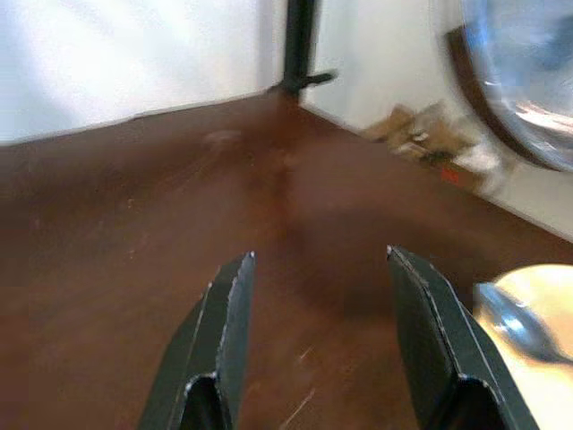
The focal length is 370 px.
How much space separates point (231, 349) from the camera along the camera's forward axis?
0.076 metres

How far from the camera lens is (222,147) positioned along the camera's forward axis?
1.437 feet

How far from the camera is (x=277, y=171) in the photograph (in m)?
0.398

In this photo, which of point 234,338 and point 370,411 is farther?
point 370,411

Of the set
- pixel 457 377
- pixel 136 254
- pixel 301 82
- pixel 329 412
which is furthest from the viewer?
pixel 301 82

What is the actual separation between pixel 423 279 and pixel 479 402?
2.7 centimetres

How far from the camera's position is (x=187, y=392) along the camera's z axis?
6.3cm

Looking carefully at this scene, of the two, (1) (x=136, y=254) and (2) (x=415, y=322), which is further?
(1) (x=136, y=254)

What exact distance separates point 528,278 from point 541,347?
0.192 ft

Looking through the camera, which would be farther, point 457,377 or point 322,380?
point 322,380

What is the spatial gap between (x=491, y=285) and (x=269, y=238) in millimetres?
173

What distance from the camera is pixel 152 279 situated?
0.859ft

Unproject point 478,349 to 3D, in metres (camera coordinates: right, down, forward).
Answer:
(0.037, 0.026, 0.069)

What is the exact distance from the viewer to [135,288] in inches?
10.00

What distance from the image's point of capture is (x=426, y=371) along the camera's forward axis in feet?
0.248

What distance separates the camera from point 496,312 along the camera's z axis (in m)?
0.242

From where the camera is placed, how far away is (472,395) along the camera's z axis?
0.066 meters

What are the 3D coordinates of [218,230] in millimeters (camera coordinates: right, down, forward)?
(-59, 15, 310)

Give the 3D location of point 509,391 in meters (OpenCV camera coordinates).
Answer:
(0.040, 0.032, 0.065)

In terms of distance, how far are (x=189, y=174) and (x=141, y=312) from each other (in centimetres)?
17.7

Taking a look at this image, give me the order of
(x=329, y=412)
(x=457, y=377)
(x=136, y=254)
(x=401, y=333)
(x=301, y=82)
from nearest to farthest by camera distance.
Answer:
(x=457, y=377) < (x=401, y=333) < (x=329, y=412) < (x=136, y=254) < (x=301, y=82)

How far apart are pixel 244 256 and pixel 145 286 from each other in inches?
7.22

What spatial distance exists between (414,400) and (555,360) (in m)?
0.199
